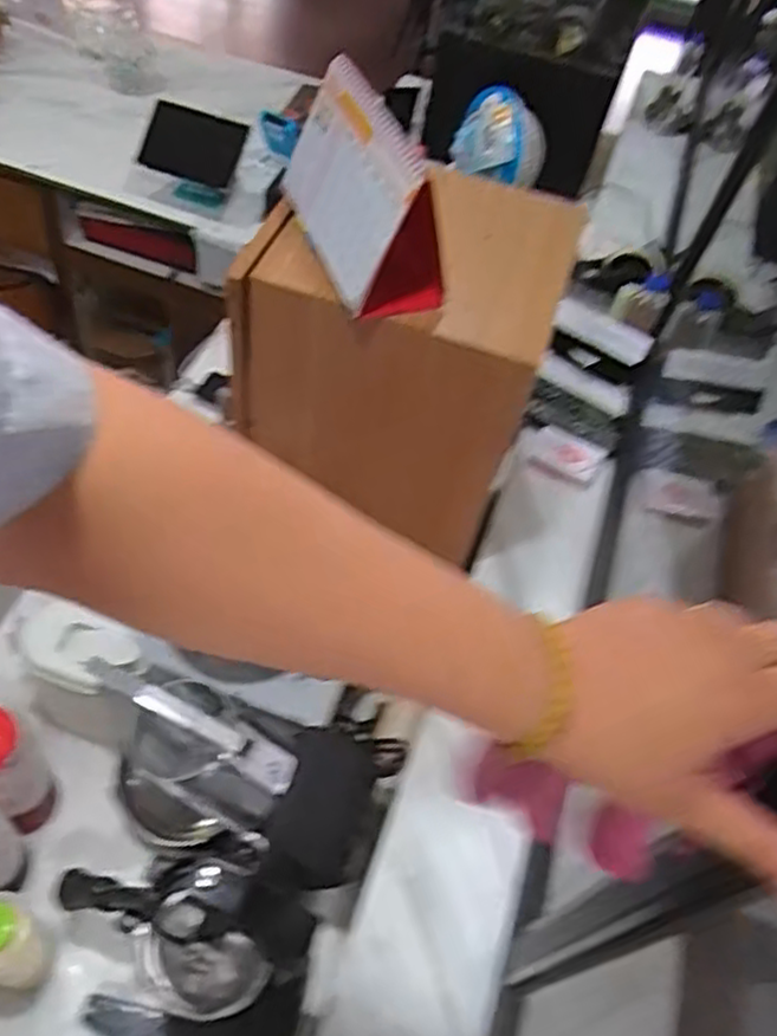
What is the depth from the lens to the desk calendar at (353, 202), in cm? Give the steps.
Opposite edges: (324, 74), (440, 305)
Actual span across the view: about 25.5 cm
Apparent span = sqrt((440 - 324)^2 + (305 - 74)^2) = 258 px
Focal length: about 830 px
Distance from the camera = focal length * actual span / apparent span = 830 * 25.5 / 258 = 82.0 cm
